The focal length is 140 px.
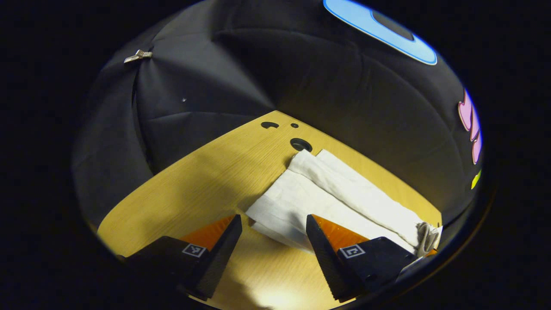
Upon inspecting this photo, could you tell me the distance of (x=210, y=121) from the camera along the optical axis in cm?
39.0

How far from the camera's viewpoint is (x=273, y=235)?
0.153 metres

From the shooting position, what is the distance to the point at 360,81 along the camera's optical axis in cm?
20.4

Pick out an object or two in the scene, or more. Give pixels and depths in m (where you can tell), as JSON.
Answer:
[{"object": "trousers", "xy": [326, 193], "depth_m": 0.227}, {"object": "metal clip", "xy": [137, 55]}]

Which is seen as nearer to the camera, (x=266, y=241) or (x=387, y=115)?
(x=266, y=241)

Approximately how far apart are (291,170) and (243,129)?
0.515 ft

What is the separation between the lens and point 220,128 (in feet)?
1.343

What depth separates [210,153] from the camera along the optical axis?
0.762 ft

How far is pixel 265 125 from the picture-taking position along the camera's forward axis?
0.334 meters

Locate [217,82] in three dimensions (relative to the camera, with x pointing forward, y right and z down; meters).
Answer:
(0.308, -0.162, -0.246)

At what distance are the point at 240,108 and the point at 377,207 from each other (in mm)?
468

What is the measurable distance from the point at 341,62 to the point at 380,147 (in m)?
0.267

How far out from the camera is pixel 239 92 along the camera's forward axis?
34.2 cm

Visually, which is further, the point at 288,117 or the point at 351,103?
the point at 288,117

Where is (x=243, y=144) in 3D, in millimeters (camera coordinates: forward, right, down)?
(273, -63, -32)

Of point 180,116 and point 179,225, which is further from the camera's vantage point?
point 180,116

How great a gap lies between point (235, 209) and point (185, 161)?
0.422 feet

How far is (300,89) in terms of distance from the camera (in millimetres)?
295
